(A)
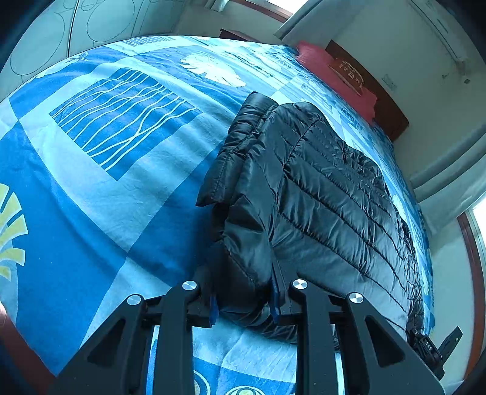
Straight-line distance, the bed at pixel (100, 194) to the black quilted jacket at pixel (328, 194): 20.3 centimetres.
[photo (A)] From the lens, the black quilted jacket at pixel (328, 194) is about 17.2 centimetres away.
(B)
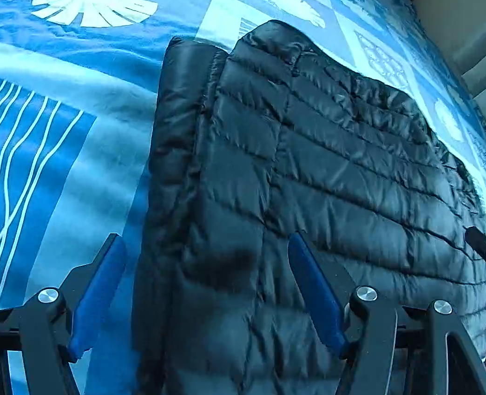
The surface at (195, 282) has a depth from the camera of 12.1 centimetres.
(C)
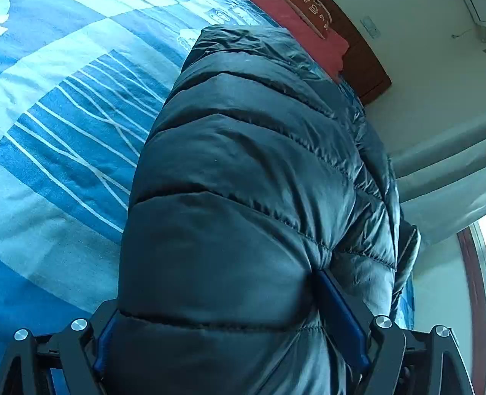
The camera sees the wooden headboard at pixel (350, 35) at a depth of 118.5 centimetres.
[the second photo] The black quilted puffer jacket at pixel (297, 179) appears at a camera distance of 16.3 centimetres.
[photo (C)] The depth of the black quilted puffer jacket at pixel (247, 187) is 9.3 centimetres.
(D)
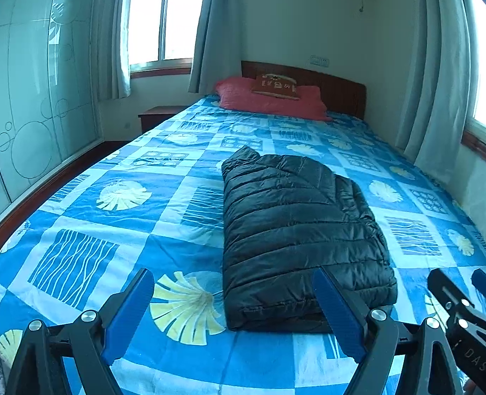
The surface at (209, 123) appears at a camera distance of 106.5 centimetres.
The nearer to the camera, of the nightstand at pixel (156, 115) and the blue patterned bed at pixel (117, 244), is the blue patterned bed.
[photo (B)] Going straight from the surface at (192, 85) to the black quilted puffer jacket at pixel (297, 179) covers 8.8 centimetres.
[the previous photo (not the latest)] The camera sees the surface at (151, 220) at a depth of 8.5 centimetres.
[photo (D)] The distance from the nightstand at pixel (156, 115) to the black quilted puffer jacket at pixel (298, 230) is 174.8 centimetres.
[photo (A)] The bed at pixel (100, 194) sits 11.2 centimetres from the camera.
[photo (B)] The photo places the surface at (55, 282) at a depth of 12.7 centimetres.
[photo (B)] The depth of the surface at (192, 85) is 16.8 centimetres.
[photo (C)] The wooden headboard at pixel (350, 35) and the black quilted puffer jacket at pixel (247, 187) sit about 173.7 centimetres from each other.
